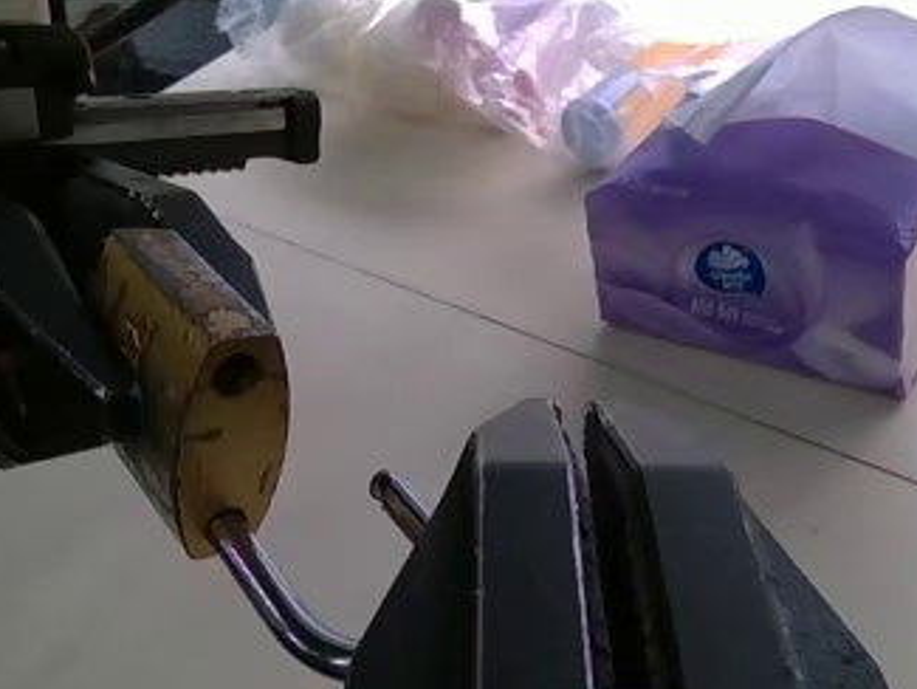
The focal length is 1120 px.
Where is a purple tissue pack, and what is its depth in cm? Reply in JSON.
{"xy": [782, 241], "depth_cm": 37.2}
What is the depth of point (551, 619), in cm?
6.8
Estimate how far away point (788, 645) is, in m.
0.067
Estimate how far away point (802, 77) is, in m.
0.378
